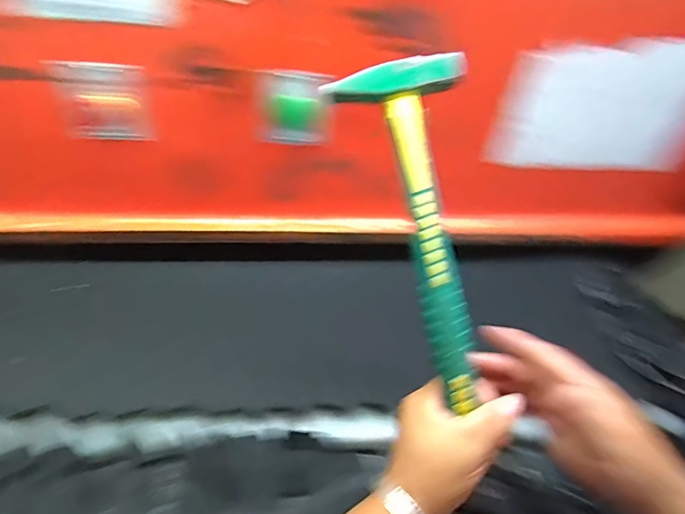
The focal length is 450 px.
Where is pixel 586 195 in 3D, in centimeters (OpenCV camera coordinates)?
(41.7, -10.6, 80.1)

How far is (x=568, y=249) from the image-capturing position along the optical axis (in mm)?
710

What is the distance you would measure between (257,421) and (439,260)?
0.317 m

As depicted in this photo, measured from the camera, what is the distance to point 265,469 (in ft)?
1.651

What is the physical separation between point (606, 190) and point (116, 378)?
2.666ft

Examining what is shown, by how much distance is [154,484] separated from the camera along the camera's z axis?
0.461m

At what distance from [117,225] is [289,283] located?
0.262 meters

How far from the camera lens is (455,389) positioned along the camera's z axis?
0.334m

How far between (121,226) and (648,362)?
2.478 ft

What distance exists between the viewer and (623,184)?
2.359 feet

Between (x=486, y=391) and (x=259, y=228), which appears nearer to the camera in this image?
(x=486, y=391)

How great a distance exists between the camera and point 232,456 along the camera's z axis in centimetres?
49.9

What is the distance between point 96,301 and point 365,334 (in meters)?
0.385

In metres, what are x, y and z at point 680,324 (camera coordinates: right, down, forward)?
(0.579, 0.115, 0.810)

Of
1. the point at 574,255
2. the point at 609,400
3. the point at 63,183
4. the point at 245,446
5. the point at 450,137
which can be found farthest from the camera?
the point at 450,137

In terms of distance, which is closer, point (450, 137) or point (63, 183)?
point (63, 183)

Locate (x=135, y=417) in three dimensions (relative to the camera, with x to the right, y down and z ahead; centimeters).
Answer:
(-23.9, 18.4, 51.3)

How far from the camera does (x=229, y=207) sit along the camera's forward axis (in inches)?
25.88

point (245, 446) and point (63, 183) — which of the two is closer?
point (245, 446)

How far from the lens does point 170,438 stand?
49.8 centimetres

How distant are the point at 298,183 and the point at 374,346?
242 millimetres

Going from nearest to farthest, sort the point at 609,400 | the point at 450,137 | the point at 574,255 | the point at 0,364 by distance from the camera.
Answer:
1. the point at 609,400
2. the point at 0,364
3. the point at 574,255
4. the point at 450,137

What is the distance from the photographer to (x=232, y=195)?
648 mm
